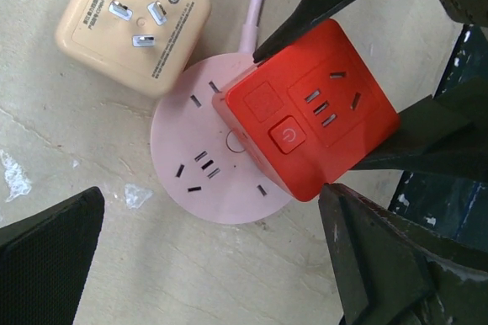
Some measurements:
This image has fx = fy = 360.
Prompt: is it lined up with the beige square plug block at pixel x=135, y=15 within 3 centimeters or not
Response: No

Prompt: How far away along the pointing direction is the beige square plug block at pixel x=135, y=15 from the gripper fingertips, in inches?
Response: 2.6 inches or so.

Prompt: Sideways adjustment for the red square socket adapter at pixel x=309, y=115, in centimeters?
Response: About 3.8 centimeters to the right.

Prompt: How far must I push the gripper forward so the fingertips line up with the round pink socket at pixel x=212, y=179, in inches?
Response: That'd be 1.5 inches.

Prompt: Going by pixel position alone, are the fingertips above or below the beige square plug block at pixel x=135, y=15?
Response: The fingertips appear below the beige square plug block at pixel x=135, y=15 in the image.

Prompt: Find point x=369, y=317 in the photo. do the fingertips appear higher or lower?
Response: The fingertips are higher in the photo.

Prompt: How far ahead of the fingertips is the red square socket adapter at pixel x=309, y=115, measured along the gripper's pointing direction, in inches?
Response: 1.0 inches from the fingertips.

